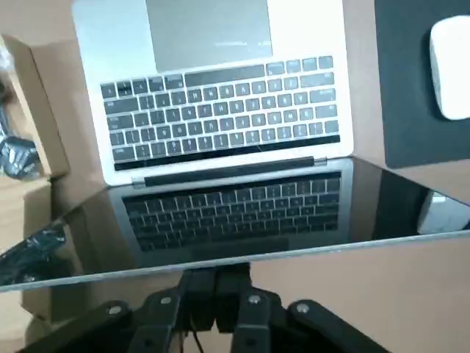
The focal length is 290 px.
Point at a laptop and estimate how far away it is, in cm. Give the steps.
Position in the image: (203, 86)
Endpoints: (88, 93), (347, 73)
Span in pixels = √((347 - 88)² + (93 - 73)²) = 260 px
Actual span ≈ 30.6 cm
Depth = focal length · actual span / span in pixels = 290 · 30.6 / 260 = 34.1 cm
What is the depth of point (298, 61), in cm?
33.0
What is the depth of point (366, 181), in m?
0.26
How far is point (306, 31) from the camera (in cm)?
32.5
